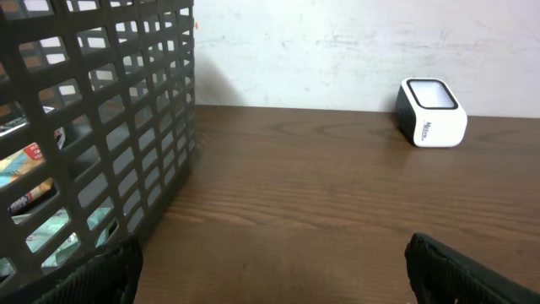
[request] Could you estimate how far the point at (213, 213) is from the camera? Reply in plain English.
[reply] 34.0 cm or so.
[request] depth of the point at (349, 61)
Reply in plain English.
[reply] Close to 56.0 cm.
[request] What's the length of the vector from the point at (349, 61) to the point at (421, 84)? Reply in plain English.
[reply] About 14.3 cm, straight-line.
[request] Who's farther from the camera here, the point at (125, 84) or the point at (186, 131)? Reply in plain English.
[reply] The point at (186, 131) is further away.
[request] what depth is the point at (370, 69) at
Reply in plain English.
[reply] 56.5 cm.
[request] Say the depth of the point at (442, 69). Reply in plain English.
[reply] 55.5 cm.
[request] What is the depth value of the point at (421, 84)? Reply in plain English.
[reply] Estimated at 50.6 cm.
